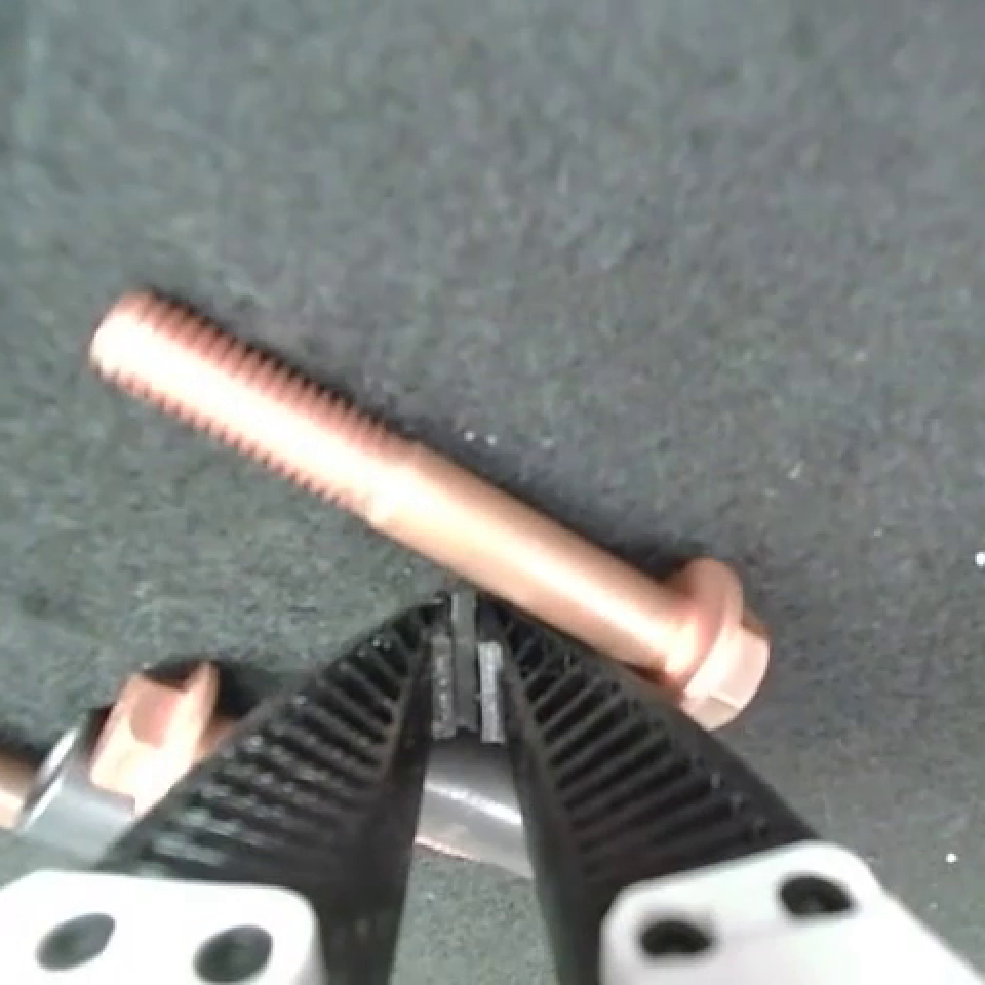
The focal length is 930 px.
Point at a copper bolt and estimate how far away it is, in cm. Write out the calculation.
Location: (415, 503)
Endpoints: (122, 300), (764, 674)
Apparent size = sqrt((764 - 122)^2 + (674 - 300)^2) = 743 px
Physical size: about 9.5 cm
Distance from the camera = focal length * physical size / apparent size = 930 * 9.5 / 743 = 11.9 cm
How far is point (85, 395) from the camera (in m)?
0.12
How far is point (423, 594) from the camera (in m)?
0.14
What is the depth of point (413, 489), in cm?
11.8
